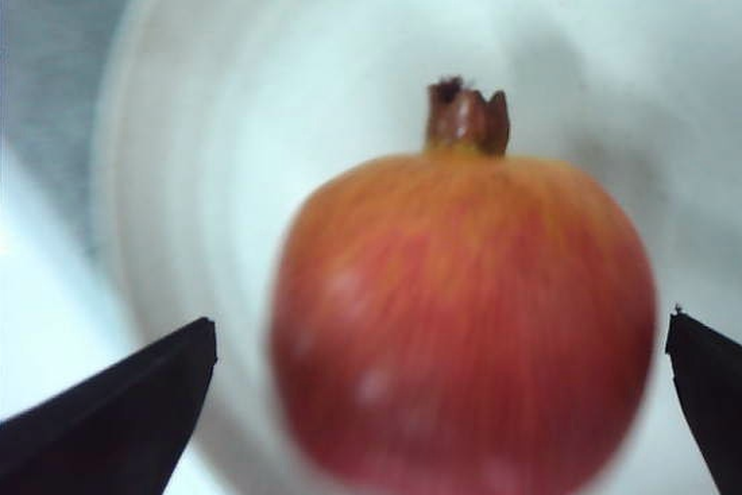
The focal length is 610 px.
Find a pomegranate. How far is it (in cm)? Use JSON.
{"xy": [464, 313], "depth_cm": 8.9}
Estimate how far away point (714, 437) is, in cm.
10.1
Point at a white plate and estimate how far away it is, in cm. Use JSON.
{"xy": [663, 18], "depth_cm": 13.8}
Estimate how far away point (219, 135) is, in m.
0.166
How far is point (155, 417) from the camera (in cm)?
9.4
